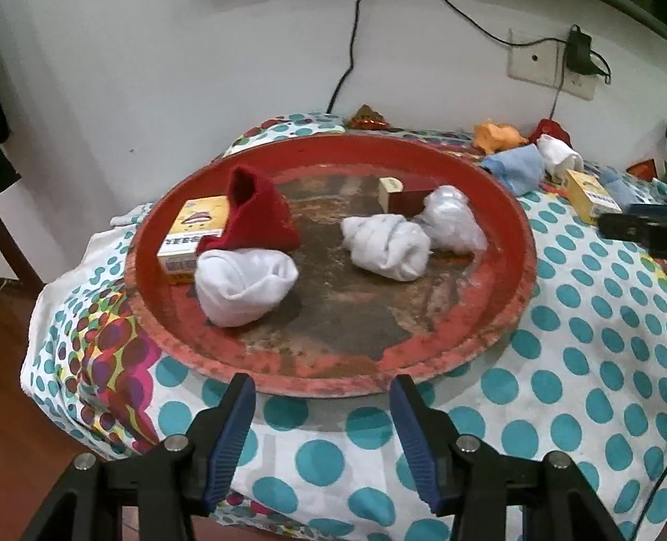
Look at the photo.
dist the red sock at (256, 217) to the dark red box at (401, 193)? roughly 0.136 m
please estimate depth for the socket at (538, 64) roughly 0.359 m
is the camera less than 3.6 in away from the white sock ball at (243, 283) nope
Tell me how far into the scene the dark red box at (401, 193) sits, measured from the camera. roughly 0.274 m
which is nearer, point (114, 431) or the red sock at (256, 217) the red sock at (256, 217)
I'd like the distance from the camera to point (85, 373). roughly 0.206 m
